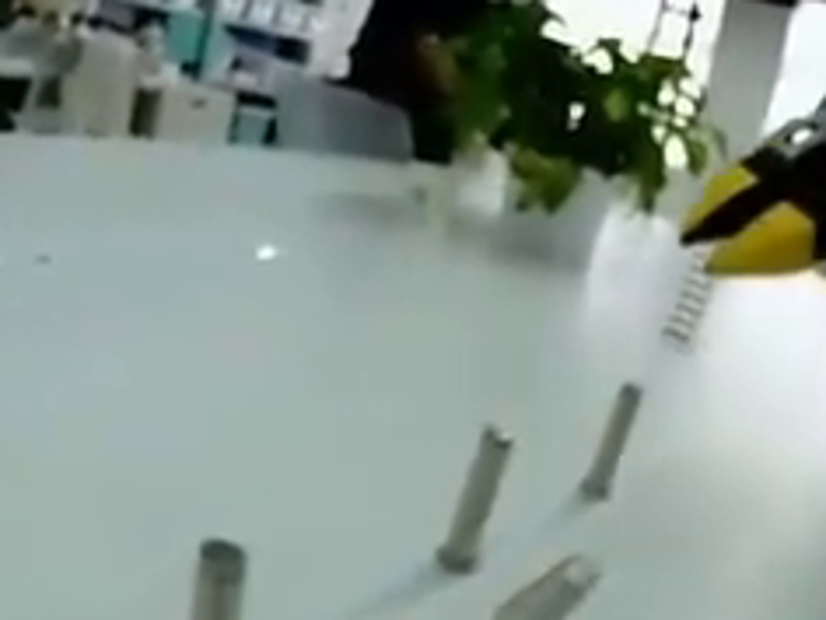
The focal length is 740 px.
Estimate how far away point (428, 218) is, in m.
1.023
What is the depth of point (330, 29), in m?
5.584
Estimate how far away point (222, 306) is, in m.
0.493
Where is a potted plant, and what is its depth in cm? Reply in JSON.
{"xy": [589, 127], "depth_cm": 87.4}
